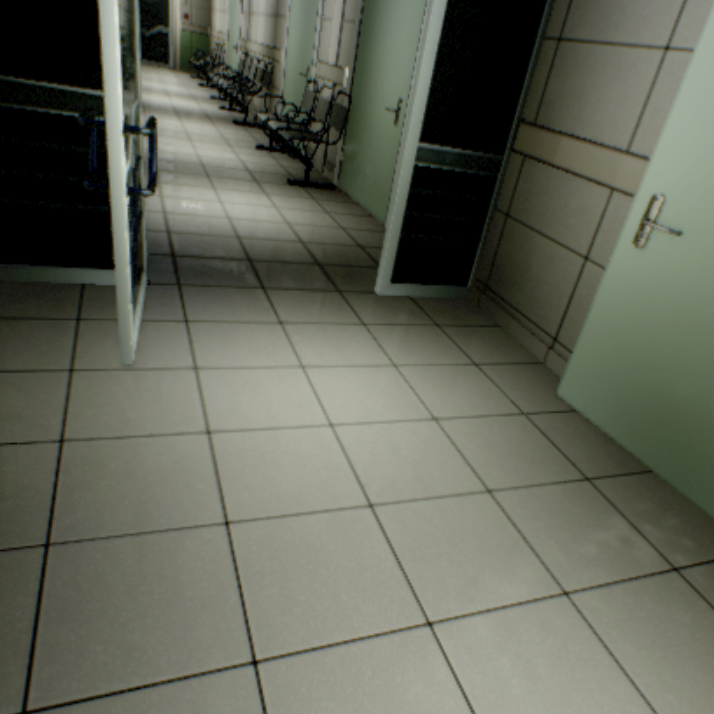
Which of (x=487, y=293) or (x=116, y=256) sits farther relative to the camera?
(x=487, y=293)

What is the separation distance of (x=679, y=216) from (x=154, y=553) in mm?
2312

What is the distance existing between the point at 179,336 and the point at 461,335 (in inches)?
65.1

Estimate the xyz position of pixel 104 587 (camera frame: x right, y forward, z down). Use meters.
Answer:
(-0.69, 1.51, 0.63)

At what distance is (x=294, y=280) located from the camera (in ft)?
12.5

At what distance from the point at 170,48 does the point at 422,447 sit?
703 inches

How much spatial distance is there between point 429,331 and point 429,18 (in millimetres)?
1680

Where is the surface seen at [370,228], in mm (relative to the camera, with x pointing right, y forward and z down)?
(133, 5360, -1182)

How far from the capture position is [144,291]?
3.16 m

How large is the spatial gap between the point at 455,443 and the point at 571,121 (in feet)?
6.49

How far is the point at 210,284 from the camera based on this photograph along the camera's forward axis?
3.51 metres

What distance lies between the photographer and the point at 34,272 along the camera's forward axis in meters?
3.10

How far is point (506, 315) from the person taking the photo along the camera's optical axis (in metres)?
3.65

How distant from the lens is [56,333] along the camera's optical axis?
8.80ft

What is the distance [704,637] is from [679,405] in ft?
3.15

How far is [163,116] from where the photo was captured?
29.8ft

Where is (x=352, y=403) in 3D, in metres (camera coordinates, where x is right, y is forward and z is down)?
(-0.02, 2.55, 0.22)

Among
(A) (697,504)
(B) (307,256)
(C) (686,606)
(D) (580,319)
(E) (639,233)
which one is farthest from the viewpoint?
(B) (307,256)

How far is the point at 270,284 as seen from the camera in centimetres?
368

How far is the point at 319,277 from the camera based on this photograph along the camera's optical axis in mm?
3952

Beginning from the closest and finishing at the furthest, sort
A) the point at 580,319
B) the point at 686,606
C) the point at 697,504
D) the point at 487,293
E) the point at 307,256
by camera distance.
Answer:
the point at 686,606 < the point at 697,504 < the point at 580,319 < the point at 487,293 < the point at 307,256

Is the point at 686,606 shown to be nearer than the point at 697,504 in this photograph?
Yes

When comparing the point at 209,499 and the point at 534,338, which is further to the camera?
the point at 534,338
